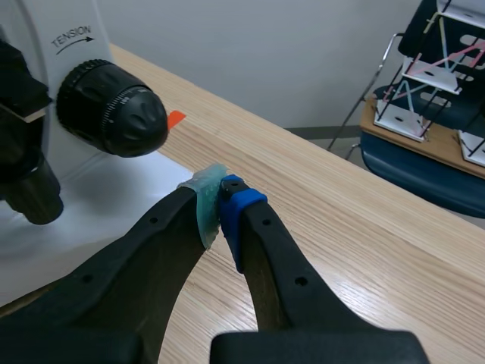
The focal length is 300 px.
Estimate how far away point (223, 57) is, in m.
1.017
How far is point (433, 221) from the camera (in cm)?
33.7
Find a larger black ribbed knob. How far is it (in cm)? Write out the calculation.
Location: (91, 102)
Edge pixels: (92, 146), (135, 76)
Span in the image = √((135 - 92)² + (146 - 76)²) = 82 px
True span ≈ 5.1 cm
Depth = focal length × true span / span in the image = 300 × 5.1 / 82 = 18.7 cm
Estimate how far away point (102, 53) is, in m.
0.188
